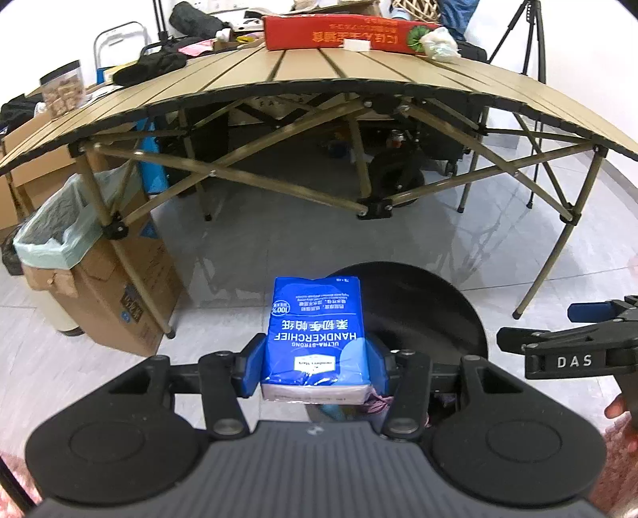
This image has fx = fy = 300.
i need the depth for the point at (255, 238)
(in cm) 83.4
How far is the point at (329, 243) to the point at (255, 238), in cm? 21.0
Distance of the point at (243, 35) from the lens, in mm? 674
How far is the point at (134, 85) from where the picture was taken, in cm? 34.8
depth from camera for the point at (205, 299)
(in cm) 69.0
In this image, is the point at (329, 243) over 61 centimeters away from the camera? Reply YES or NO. YES
